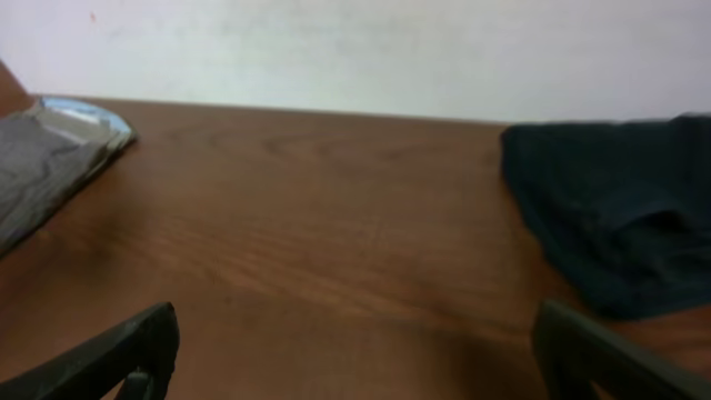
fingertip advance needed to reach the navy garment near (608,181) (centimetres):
25
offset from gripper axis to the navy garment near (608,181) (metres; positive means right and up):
(+0.24, -0.06)
